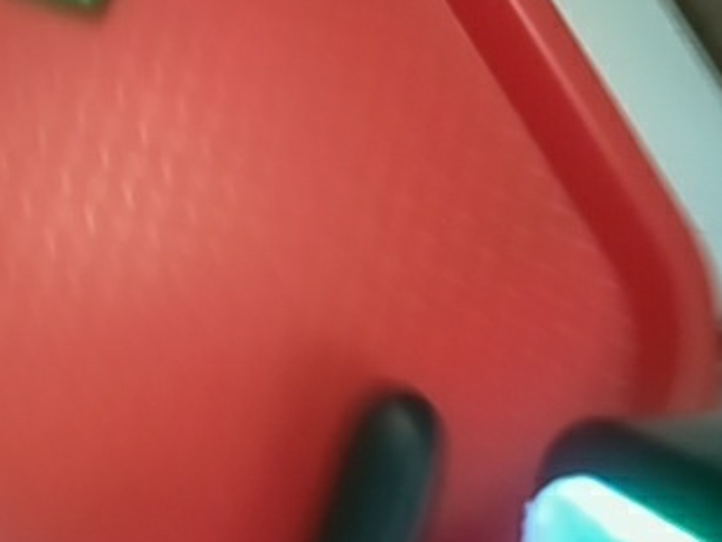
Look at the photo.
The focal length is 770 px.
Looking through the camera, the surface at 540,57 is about 0.198 m away.
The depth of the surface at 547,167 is 0.212 m.
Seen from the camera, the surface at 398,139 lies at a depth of 0.204 m.
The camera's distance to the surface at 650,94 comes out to 0.226 m.
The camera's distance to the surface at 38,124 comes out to 0.185 m.
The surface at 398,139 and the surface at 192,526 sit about 0.112 m from each other.
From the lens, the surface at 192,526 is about 0.188 m away.
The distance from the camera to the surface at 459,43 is 0.209 m.
